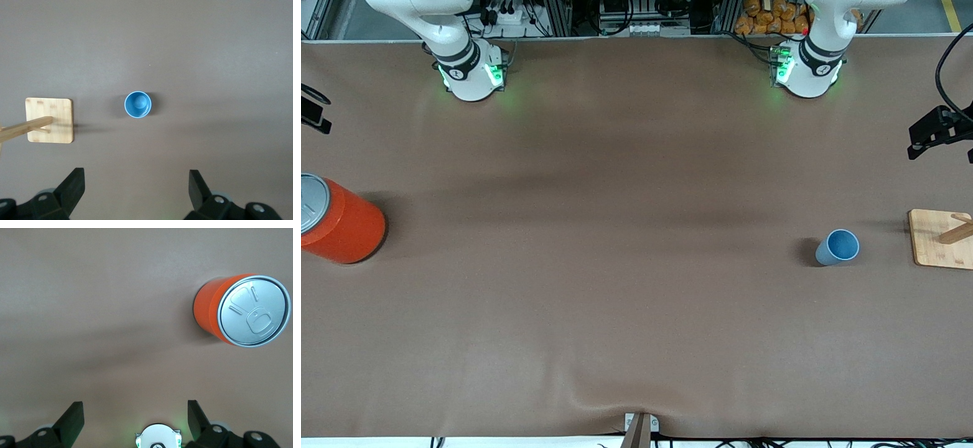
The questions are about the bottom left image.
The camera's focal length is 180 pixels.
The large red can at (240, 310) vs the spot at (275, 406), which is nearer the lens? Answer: large red can at (240, 310)
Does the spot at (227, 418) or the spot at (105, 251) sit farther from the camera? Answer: spot at (227, 418)
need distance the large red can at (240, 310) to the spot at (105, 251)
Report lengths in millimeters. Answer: 432
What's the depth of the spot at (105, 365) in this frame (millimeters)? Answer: 648
